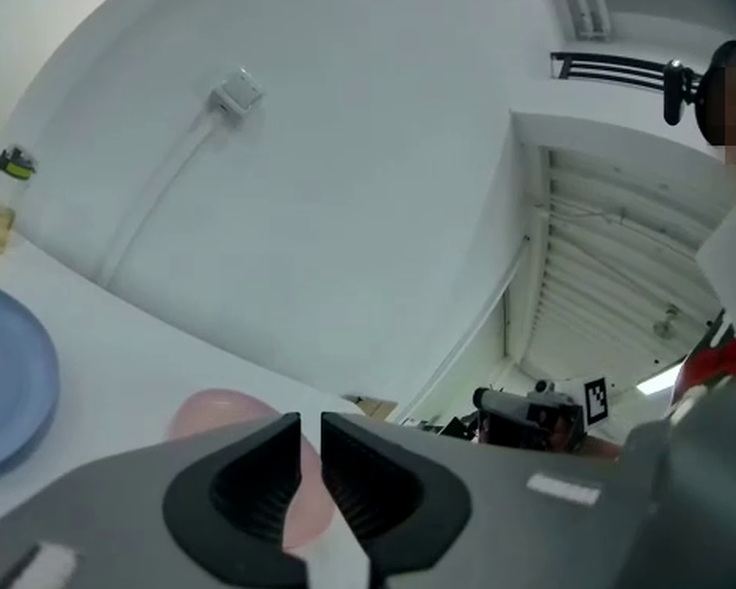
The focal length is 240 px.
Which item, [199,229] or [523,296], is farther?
[523,296]

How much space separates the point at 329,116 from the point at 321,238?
0.324 meters

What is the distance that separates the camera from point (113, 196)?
0.279 m

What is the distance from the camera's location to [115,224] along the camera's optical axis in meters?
0.299

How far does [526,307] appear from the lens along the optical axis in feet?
8.386

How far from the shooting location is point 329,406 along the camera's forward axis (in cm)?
68.1

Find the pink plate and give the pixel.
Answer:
(218,412)

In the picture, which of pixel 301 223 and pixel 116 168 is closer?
pixel 116 168

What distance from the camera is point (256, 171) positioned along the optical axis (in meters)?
0.460

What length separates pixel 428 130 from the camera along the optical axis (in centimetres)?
73.2

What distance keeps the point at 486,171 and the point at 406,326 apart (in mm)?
840

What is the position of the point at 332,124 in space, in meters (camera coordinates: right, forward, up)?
(-0.072, 0.527, 0.434)

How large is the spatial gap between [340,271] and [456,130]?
71.6 centimetres

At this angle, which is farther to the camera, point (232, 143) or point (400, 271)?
point (400, 271)

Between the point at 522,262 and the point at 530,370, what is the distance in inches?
124.91

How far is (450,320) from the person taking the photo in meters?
1.462

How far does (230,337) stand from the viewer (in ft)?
1.897

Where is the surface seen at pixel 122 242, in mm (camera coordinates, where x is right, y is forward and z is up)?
(-495, 321, 117)
